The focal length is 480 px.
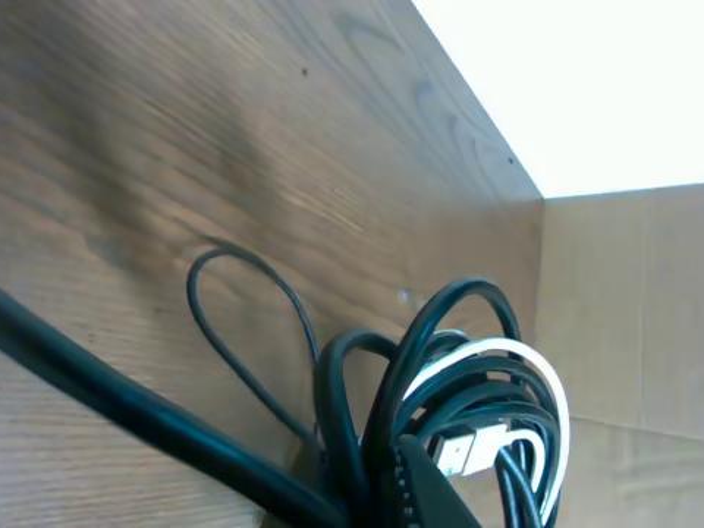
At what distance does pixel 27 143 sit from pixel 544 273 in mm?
809

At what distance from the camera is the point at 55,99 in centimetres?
21.2

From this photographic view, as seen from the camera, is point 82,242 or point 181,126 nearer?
point 82,242

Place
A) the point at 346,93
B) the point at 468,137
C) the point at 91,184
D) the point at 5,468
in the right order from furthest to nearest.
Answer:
the point at 468,137 → the point at 346,93 → the point at 91,184 → the point at 5,468

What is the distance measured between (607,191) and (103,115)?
2.730ft

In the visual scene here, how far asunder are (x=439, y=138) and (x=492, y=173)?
177 mm

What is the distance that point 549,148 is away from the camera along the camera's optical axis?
78.8cm

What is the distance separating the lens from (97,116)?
9.04 inches

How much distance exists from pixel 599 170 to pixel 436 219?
0.398m

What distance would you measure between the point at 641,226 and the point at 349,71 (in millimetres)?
609

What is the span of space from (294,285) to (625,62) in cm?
50.6

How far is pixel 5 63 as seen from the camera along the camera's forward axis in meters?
0.194

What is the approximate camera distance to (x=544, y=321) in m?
0.830

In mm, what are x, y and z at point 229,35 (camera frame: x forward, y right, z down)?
(305, -80, -148)

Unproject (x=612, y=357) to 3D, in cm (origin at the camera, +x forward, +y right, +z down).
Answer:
(77.3, 41.1, 14.8)

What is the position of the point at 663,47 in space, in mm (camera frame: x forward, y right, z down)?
(561, 356, -248)

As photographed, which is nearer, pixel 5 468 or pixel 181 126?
pixel 5 468

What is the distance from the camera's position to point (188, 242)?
0.281m

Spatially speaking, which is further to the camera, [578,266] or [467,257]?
[578,266]

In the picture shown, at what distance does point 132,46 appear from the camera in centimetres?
24.6

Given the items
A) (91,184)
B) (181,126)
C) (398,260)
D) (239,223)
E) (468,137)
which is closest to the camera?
(91,184)

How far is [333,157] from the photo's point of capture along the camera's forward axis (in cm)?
41.3

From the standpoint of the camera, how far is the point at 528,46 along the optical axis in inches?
22.81
